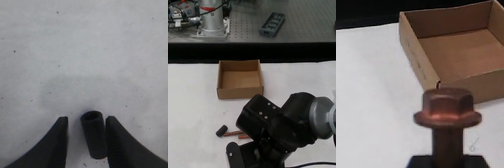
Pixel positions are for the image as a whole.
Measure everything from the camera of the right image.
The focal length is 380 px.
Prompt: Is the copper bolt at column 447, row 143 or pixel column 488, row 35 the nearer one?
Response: The copper bolt at column 447, row 143 is closest.

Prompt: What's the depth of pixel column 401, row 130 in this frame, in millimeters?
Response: 420 mm from the camera.

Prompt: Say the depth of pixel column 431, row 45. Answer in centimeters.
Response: I'd estimate 53.3 cm.

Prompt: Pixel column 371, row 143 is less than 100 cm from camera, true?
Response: Yes.

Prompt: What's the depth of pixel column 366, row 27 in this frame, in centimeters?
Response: The depth is 56.3 cm.

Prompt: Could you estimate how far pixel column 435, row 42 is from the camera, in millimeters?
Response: Estimated at 538 mm.

